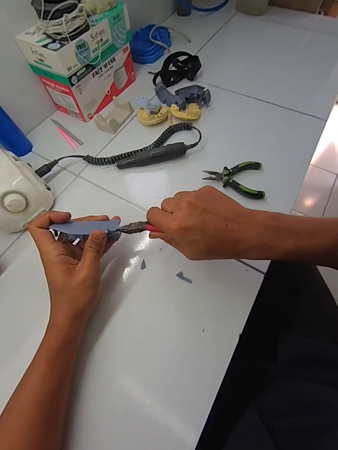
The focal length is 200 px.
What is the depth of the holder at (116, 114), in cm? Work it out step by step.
Edges: (99, 130), (128, 100)
Real size across the view ≈ 9.9 cm
Size in the image = √((128 − 99)² + (130 − 100)²) = 42 px
Depth = focal length × real size / size in the image = 200 × 9.9 / 42 = 47.1 cm
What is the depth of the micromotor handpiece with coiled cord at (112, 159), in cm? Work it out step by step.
Edges: (39, 177), (200, 131)
Real size across the view ≈ 36.0 cm
Size in the image = √((200 − 39)² + (177 − 131)²) = 167 px
Depth = focal length × real size / size in the image = 200 × 36.0 / 167 = 43.1 cm
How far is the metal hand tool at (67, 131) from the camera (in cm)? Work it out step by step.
Edges: (50, 118), (82, 144)
Real size across the view ≈ 10.1 cm
Size in the image = √((82 − 50)² + (144 − 118)²) = 41 px
Depth = focal length × real size / size in the image = 200 × 10.1 / 41 = 49.3 cm
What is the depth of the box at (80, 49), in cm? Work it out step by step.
Edges: (27, 62), (131, 33)
Real size across the view ≈ 23.3 cm
Size in the image = √((131 − 27)² + (62 − 33)²) = 108 px
Depth = focal length × real size / size in the image = 200 × 23.3 / 108 = 43.1 cm
